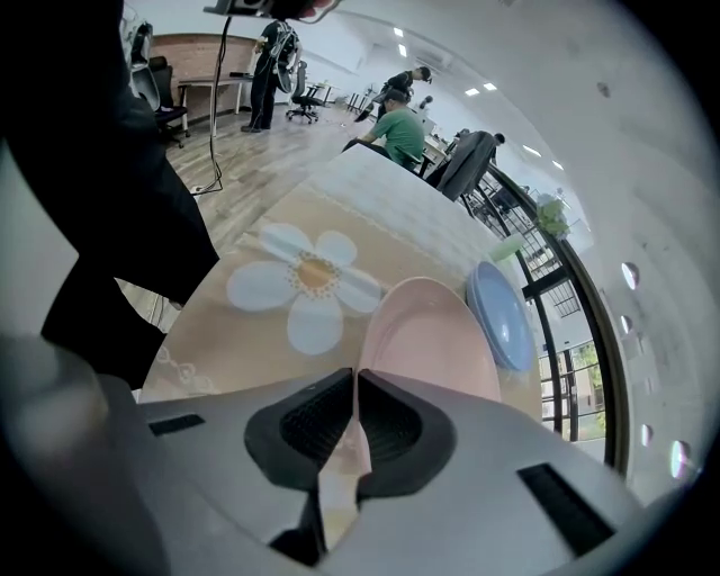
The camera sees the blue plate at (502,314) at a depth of 33.4 centimetres.
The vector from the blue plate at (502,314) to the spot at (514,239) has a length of 28.2 centimetres.
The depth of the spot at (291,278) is 18.8 centimetres.
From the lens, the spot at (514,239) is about 42.0 centimetres away.
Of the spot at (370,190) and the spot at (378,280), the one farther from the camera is the spot at (370,190).
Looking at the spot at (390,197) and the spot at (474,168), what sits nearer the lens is the spot at (390,197).
